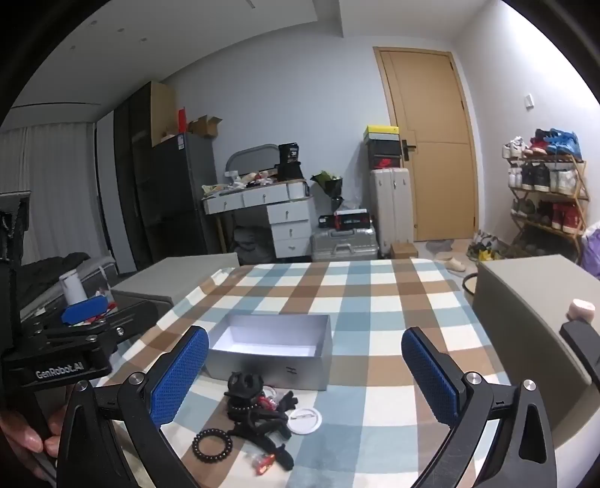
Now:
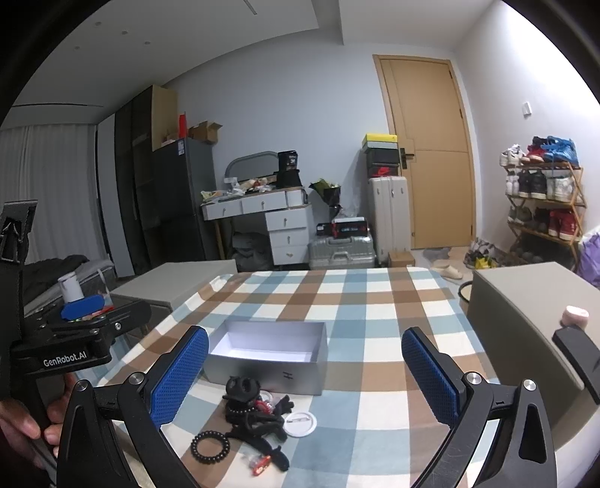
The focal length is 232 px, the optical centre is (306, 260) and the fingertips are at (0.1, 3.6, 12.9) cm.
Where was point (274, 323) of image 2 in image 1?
[277, 316]
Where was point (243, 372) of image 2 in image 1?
[246, 368]
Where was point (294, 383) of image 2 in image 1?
[298, 378]
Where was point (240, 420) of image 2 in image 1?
[243, 417]
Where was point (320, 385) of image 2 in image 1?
[325, 380]
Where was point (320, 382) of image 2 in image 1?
[325, 377]
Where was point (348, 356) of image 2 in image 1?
[353, 349]
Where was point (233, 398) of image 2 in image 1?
[235, 395]
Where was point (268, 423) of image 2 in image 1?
[271, 420]
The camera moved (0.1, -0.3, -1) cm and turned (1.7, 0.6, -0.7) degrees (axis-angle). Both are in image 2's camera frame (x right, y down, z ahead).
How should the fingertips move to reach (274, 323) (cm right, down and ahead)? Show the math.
In image 1: (277, 316)
Lens distortion: small
Without the rotation = (277, 316) rotated by (-1.7, -0.6, 0.7) degrees = (274, 323)
Shift in x = 274 - 274 = 0 px, too small to triangulate
Depth ~ 36.3 cm
Right of the camera ~ -5.2 cm
Down from the camera ~ 10.0 cm
From the fingertips = (right, down, depth) - fingertips = (-5.2, 10.0, 36.3) - (0.1, 3.6, 12.9) = (-5.3, 6.4, 23.4) cm
Between the fingers? no
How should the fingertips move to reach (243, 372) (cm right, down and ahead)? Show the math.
In image 1: (246, 368)
Lens distortion: too large to triangulate
Depth ~ 28.7 cm
Right of the camera ~ -8.7 cm
Down from the camera ~ 15.6 cm
From the fingertips = (right, down, depth) - fingertips = (-8.7, 15.6, 28.7) - (0.1, 3.6, 12.9) = (-8.8, 12.0, 15.8) cm
Between the fingers? no
